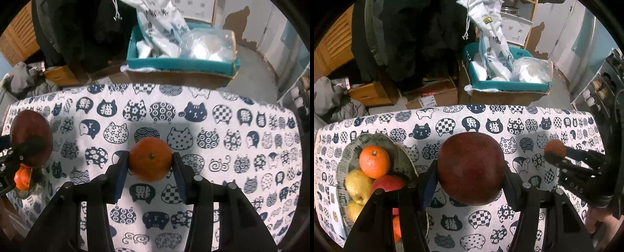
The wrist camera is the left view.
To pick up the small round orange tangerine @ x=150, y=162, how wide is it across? 4.0 cm
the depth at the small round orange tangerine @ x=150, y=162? 9.7 cm
